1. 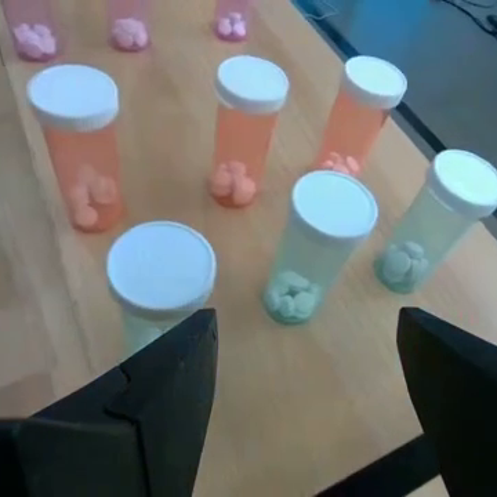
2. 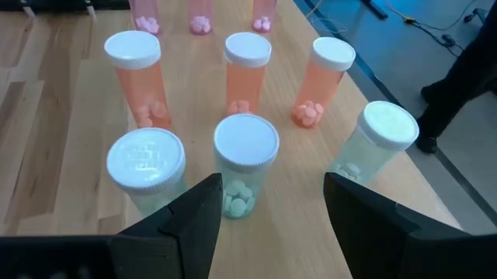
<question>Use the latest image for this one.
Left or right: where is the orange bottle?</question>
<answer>Right.</answer>
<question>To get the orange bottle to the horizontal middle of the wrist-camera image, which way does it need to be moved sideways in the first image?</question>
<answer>Right.</answer>
